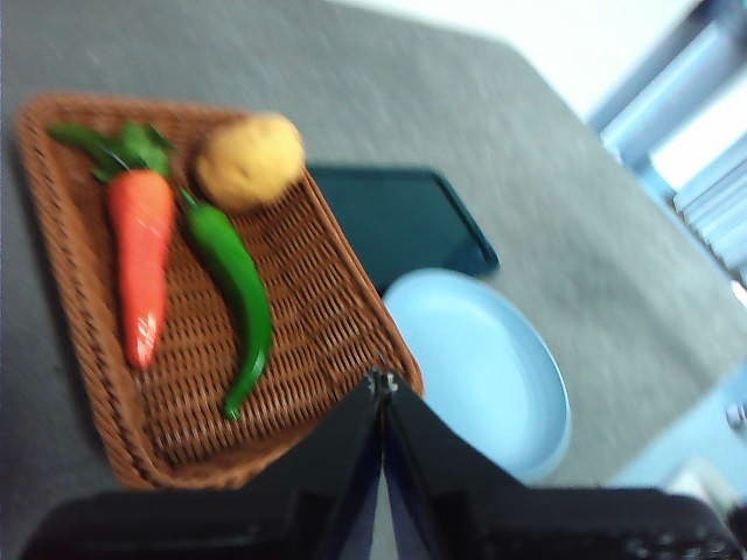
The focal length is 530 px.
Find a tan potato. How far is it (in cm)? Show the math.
Position in the image: (248, 159)
Edges: (198, 182), (302, 144)
Size in the image = sqrt((302 - 198)^2 + (182 - 144)^2) = 111 px
Physical size: about 8.5 cm
Distance = focal length * physical size / size in the image = 530 * 8.5 / 111 = 40.6 cm
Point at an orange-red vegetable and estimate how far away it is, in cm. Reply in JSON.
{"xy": [142, 257], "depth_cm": 34.2}
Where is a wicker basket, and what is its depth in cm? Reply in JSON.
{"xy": [321, 286], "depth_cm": 40.4}
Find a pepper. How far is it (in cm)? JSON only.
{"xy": [238, 298], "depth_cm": 36.6}
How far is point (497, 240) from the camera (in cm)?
63.6
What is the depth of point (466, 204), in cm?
65.0
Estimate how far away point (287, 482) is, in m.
0.08
